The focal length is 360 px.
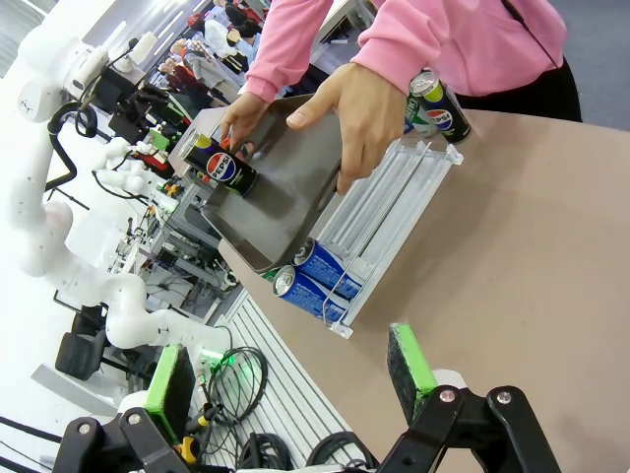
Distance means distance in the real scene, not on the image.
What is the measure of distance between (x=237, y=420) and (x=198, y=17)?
15.183ft

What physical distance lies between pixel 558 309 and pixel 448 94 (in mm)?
398

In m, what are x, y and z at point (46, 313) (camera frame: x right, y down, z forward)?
(-2.687, 0.685, 2.816)

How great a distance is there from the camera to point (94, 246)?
250.4 cm

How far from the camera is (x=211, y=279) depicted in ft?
9.31

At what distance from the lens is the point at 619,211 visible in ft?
1.12

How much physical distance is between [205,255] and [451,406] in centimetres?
309.9

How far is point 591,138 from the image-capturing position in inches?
16.23

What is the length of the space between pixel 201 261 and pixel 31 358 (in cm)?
191.8

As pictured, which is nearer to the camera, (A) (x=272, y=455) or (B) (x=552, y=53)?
(B) (x=552, y=53)

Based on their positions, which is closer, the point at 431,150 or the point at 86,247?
the point at 431,150

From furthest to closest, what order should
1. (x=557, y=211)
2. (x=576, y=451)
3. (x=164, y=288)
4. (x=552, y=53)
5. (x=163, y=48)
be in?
(x=163, y=48)
(x=164, y=288)
(x=552, y=53)
(x=557, y=211)
(x=576, y=451)

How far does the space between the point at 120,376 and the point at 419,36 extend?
3.92 meters

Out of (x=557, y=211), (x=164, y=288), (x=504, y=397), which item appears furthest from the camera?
(x=164, y=288)

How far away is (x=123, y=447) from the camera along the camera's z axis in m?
0.08

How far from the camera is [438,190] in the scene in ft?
1.97

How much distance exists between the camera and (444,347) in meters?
0.45

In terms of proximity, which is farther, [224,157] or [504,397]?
[224,157]

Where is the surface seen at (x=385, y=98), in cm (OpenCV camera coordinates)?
(8.2, -17.2, 39.0)

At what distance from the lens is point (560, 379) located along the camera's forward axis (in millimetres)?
319

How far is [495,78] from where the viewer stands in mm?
578

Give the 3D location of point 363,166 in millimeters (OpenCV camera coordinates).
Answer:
(58, -95, 421)

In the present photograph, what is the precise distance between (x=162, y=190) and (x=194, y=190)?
1.432 ft
